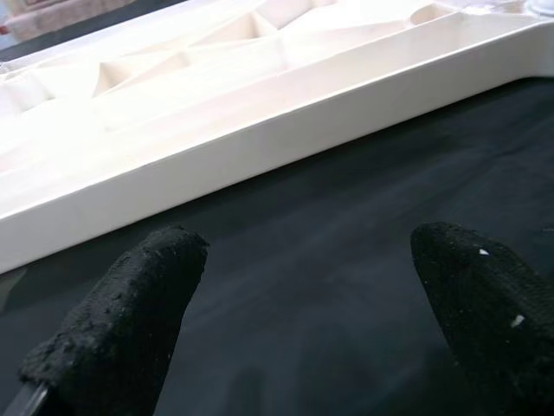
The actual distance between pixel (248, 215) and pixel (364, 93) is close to 9cm.
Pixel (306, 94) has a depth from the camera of 21cm.
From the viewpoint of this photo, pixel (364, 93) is 18cm away.
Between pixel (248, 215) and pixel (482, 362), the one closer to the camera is pixel (482, 362).
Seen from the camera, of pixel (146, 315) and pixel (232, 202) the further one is pixel (232, 202).
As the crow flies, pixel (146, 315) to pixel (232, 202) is 14cm.
